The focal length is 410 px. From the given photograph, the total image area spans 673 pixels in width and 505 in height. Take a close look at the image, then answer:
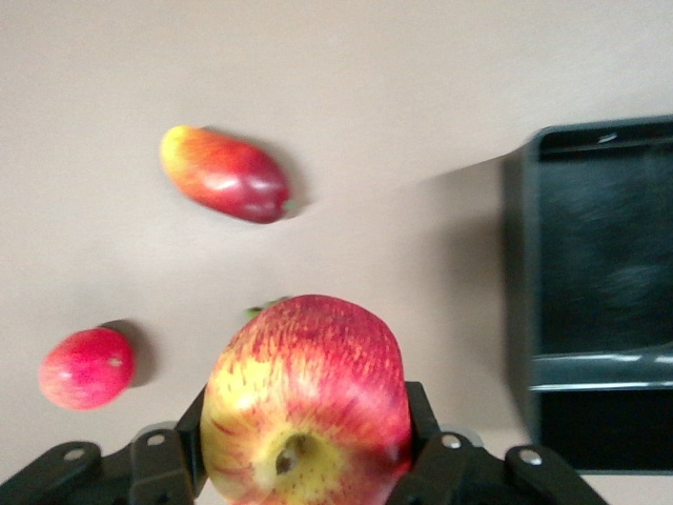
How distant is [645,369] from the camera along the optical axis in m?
0.37

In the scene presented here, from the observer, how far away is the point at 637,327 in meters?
0.36

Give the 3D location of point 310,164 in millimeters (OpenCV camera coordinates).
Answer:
(-27, -84, 371)

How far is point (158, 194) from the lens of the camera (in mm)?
394

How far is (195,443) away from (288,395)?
36mm

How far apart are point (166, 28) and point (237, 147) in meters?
0.14

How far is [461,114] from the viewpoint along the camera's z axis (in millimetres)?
348

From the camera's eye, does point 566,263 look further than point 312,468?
Yes

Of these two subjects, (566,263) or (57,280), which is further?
(57,280)

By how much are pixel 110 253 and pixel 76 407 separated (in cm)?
15.0

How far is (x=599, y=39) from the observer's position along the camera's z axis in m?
0.33

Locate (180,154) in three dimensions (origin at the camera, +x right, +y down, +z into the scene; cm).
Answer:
(-13.1, -8.4, 33.3)

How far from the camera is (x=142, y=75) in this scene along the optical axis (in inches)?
14.79

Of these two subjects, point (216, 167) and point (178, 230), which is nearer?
point (216, 167)

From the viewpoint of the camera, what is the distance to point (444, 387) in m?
0.40

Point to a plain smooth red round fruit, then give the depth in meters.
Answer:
(87, 366), 0.371 meters

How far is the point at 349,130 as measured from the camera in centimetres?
36.2

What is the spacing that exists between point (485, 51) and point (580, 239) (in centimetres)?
18.1

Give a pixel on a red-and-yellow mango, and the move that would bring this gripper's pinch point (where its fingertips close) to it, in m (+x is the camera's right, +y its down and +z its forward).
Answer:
(223, 174), offset (-0.083, -0.128, 0.160)
